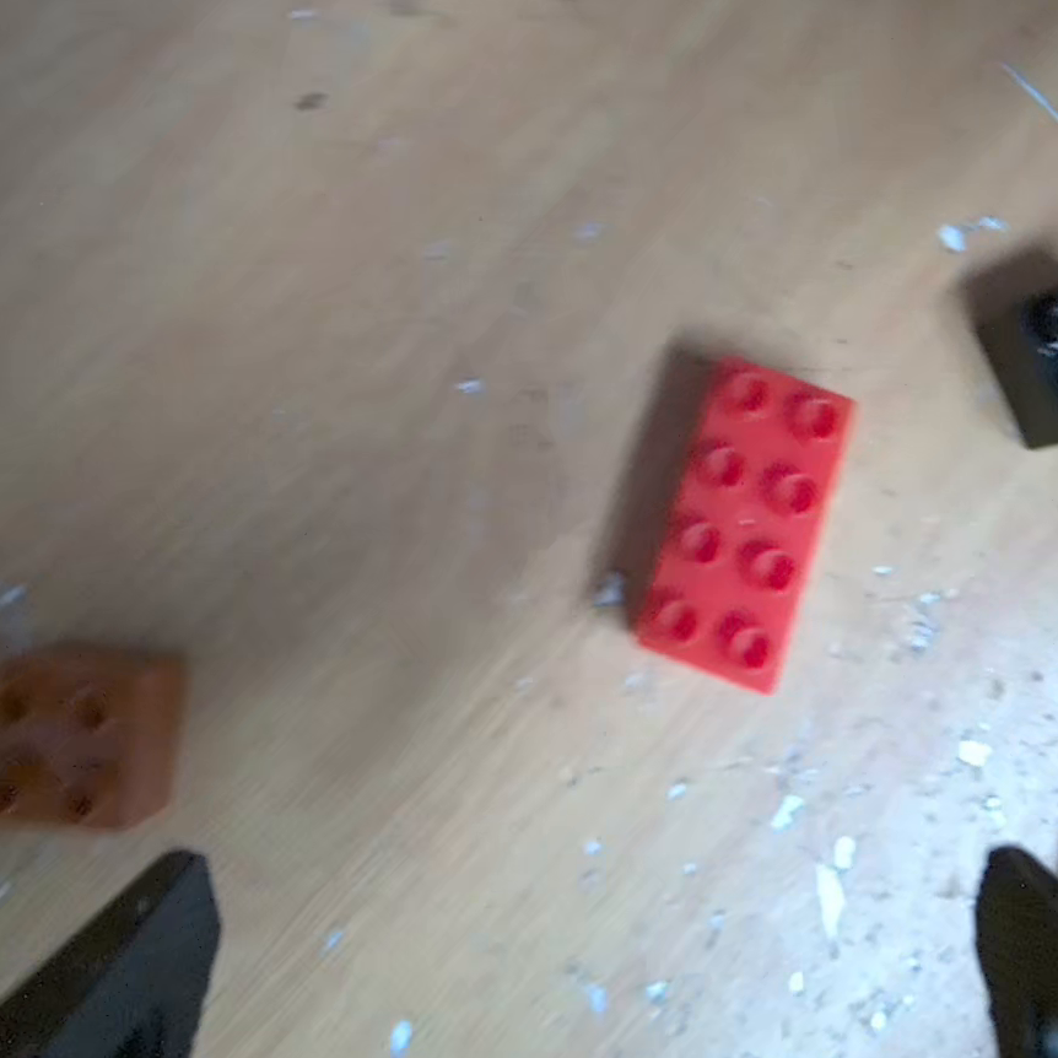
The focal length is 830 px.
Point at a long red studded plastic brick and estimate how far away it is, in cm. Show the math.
Pixel: (772, 435)
Opposite edges: (702, 668), (793, 379)
Size in pixels = sqrt((793 - 702)^2 + (668 - 379)^2) = 303 px
Real size: about 6.2 cm
Distance from the camera = focal length * real size / size in pixels = 830 * 6.2 / 303 = 17.0 cm
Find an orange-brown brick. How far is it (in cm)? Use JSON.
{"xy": [85, 706], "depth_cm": 16.9}
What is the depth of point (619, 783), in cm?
19.0
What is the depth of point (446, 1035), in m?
0.182
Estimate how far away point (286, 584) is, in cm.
19.2
